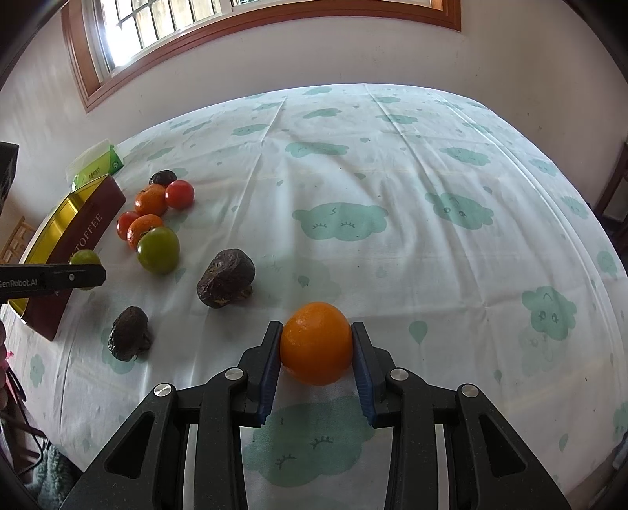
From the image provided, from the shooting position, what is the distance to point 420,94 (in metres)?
0.41

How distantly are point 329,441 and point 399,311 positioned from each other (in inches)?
3.24

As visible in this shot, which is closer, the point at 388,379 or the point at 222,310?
the point at 388,379

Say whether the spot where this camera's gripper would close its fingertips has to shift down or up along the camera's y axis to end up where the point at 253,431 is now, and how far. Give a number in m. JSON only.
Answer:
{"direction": "down", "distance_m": 0.049}

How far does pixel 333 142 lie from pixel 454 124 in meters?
0.23

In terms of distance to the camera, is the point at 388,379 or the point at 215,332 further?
the point at 215,332

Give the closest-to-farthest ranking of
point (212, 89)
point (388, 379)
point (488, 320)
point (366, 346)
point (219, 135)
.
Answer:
point (388, 379)
point (366, 346)
point (488, 320)
point (219, 135)
point (212, 89)

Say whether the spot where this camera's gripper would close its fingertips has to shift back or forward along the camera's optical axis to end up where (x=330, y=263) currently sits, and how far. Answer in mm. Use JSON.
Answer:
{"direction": "forward", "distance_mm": 30}

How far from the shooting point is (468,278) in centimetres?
14.0

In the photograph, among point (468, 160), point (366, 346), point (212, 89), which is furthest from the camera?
point (212, 89)

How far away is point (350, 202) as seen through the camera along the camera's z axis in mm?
193

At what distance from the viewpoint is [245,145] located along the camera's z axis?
0.29 meters

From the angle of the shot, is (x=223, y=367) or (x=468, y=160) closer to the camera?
(x=223, y=367)

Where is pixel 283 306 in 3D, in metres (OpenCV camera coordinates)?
(-0.019, 0.025, 0.144)

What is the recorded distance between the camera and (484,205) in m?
0.18

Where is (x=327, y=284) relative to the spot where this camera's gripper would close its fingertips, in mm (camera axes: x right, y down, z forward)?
(7, -25, 21)

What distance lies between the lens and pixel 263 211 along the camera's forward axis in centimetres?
19.8

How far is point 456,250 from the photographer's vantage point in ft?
0.51

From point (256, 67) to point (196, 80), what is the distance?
22.5cm

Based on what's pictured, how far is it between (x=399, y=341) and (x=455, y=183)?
0.568 feet

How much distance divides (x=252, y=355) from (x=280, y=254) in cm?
9.1

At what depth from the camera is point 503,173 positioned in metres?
0.21

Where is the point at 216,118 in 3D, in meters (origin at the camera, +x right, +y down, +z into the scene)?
(-0.210, -0.313, 0.412)

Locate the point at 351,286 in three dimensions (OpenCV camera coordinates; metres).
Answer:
(0.023, 0.012, 0.148)

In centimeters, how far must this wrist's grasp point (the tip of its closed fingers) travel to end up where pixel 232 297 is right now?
5.2

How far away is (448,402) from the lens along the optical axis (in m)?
0.06

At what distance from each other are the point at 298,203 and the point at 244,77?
740 mm
